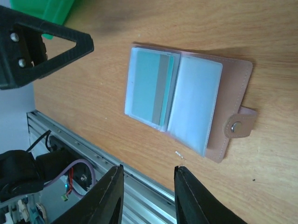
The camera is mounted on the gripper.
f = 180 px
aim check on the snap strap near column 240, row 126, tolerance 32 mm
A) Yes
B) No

B

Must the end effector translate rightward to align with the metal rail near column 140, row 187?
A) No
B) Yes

A

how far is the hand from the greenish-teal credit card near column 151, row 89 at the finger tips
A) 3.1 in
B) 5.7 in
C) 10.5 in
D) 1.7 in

B

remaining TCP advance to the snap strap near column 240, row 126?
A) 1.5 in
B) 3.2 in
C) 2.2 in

C

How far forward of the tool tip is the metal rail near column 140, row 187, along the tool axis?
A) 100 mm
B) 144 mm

B

